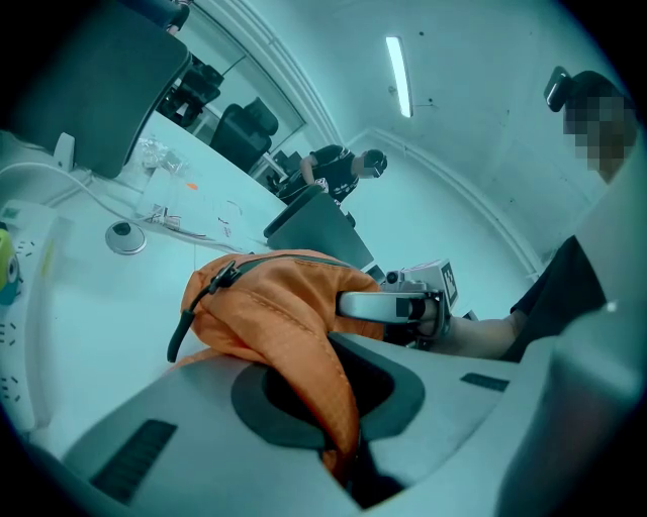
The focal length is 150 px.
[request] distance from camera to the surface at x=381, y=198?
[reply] Around 2.3 m
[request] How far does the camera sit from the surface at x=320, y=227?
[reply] Around 0.5 m
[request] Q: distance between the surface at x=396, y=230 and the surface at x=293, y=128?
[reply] Around 2.9 m
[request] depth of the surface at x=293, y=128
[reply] Around 2.5 m
